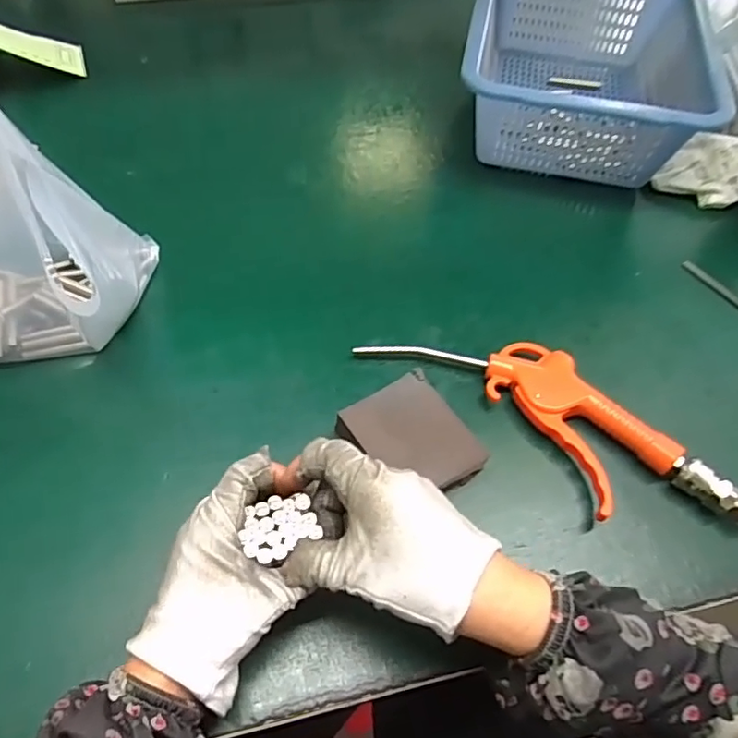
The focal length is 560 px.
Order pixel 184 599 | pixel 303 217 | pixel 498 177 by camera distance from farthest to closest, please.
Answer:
pixel 498 177 → pixel 303 217 → pixel 184 599

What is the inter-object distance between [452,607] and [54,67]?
695 mm

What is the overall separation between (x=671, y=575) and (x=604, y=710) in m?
0.143

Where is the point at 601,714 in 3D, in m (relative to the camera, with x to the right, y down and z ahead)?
(0.102, 0.152, 0.247)

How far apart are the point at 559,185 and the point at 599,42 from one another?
234 millimetres

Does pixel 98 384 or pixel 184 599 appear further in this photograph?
pixel 98 384

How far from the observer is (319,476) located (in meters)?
0.297

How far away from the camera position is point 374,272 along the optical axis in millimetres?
498

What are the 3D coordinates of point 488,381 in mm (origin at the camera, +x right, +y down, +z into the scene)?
(87, 10, 420)

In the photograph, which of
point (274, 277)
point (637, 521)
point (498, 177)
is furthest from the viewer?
point (498, 177)

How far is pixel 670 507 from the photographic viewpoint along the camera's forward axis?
0.389m

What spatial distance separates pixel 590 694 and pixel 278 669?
0.534 feet

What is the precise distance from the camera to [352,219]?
0.538 m

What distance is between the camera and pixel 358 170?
1.894 feet

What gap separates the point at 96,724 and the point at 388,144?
0.557 meters

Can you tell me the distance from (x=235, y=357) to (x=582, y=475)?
267mm

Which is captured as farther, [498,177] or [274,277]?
[498,177]

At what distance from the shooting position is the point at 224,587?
275 mm

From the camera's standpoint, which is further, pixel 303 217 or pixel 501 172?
pixel 501 172

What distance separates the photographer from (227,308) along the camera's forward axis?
0.462m

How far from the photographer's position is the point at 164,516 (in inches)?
14.01

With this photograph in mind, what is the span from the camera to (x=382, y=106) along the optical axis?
643 mm

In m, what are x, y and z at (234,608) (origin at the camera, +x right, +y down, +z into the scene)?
(-0.068, 0.119, 0.273)
